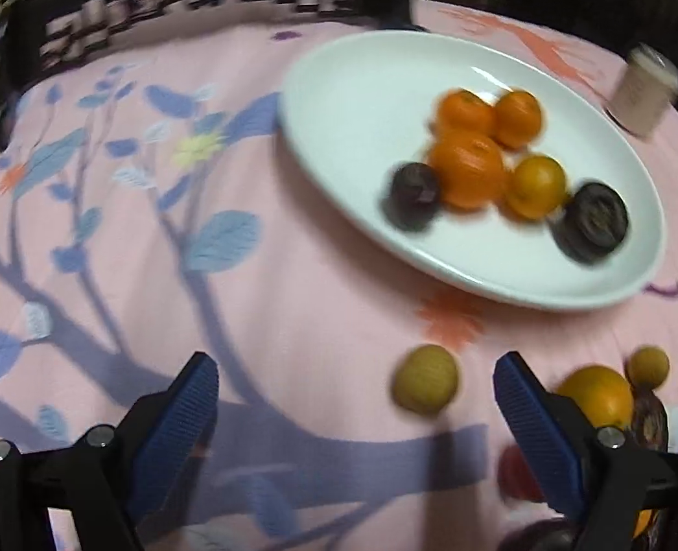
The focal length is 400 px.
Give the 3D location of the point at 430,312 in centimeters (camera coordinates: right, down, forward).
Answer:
(4.1, 1.7, 17.4)

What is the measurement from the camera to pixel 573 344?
0.565ft

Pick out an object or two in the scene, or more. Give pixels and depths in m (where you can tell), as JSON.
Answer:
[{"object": "dark water chestnut", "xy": [593, 220]}, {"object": "drink can", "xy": [645, 89], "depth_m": 0.276}, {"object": "yellow longan", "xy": [424, 379], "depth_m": 0.138}, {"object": "white plate", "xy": [355, 96], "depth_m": 0.245}, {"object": "dark cherry", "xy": [415, 187], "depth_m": 0.172}]

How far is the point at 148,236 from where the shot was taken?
0.176 metres

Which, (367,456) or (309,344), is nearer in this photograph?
(367,456)

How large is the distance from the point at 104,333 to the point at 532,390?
0.160 metres

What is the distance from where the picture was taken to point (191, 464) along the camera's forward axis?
12.5 cm

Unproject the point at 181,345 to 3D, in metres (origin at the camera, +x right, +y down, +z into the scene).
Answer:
(-0.063, 0.029, 0.150)

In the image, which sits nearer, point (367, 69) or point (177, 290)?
point (177, 290)

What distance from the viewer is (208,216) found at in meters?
0.186

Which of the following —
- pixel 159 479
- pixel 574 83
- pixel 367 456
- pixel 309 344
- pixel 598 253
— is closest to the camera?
pixel 159 479

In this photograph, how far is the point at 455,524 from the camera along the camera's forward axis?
123 millimetres

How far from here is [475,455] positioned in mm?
139

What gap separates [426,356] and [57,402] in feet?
0.493

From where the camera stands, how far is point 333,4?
0.324 meters

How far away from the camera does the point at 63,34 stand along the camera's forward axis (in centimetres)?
22.6

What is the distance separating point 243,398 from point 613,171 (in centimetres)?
28.4

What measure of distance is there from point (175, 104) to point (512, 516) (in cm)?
29.6
